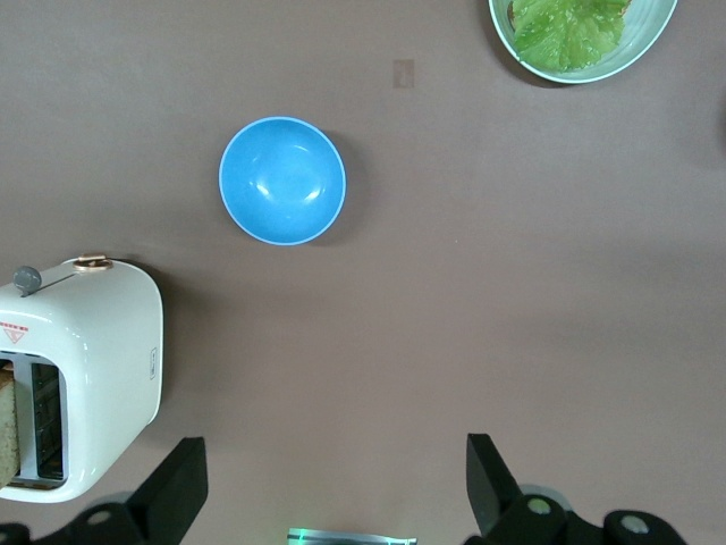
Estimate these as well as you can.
Could you estimate how far the white toaster near x=79, y=380 is from the camera?
40.5 cm or so.
How far apart, point to point, are the white toaster near x=79, y=380 and pixel x=545, y=489?
Around 61.2 cm.
From where this photo was taken, how far away is pixel x=423, y=133?
It's roughly 50.6 cm from the lens.
Measured from the camera, is pixel x=408, y=35 farther than pixel x=545, y=489?
no
Determine the distance from pixel x=408, y=35 to pixel x=423, y=133.
Somewhere around 10.4 cm.
What distance is pixel x=685, y=292 from the camera at?
Estimated at 55.5 cm.
Compare the depth of pixel x=307, y=61 and pixel x=416, y=416; which is closer to the camera?
Pixel x=307, y=61 is nearer the lens.
From this vantage point, how far off is pixel x=28, y=92?
The camera is 49.4 cm from pixel x=28, y=92.
